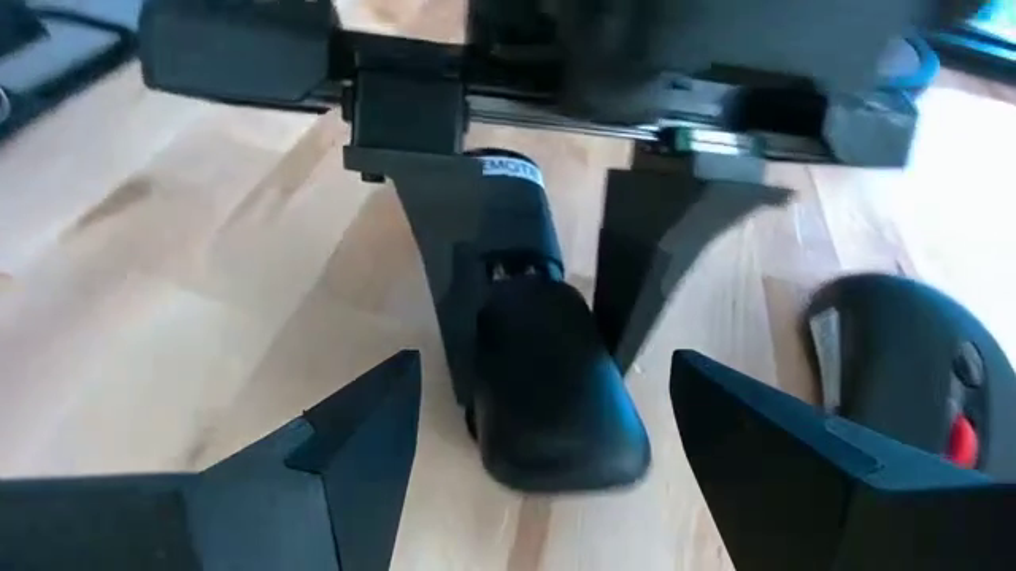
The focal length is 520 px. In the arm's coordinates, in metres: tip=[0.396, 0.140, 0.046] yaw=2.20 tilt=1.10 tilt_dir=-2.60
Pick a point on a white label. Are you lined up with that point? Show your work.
White label: pixel (499, 165)
Spot straight below the gripper: (540, 409)
Offset right in the picture ≈ -0.009 m
Offset up in the picture ≈ 0.119 m
Picture right, in the arm's axes = (cos(yaw), sin(yaw)) = (cos(2.20), sin(2.20)) = (-0.589, 0.808)
Picture up, in the arm's axes = (-sin(yaw), cos(yaw)) = (-0.808, -0.589)
Move = offset right · picture right + offset up · picture up = -0.009 · (-0.589, 0.808) + 0.119 · (-0.808, -0.589) = (-0.091, -0.077) m
Goal = tip + move = (0.396, 0.140) + (-0.091, -0.077) = (0.305, 0.063) m
Distance to move = √((-0.091)² + (-0.077)²) = 0.119 m
Lined up (within 0.02 m)? 0.119 ≥ 0.02, so no
